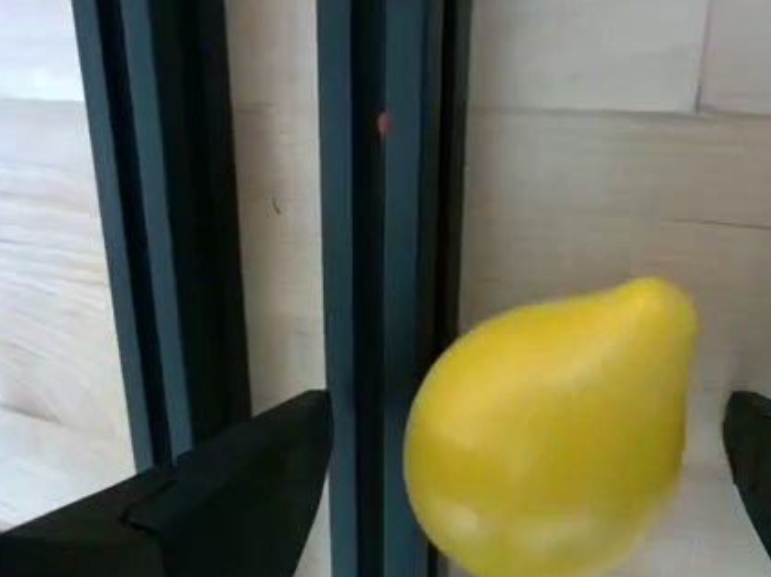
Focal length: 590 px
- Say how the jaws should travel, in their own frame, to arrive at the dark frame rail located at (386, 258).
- To get to the dark frame rail located at (386, 258): 0.9 inches to the left, 1.2 inches up and 0.2 inches forward.
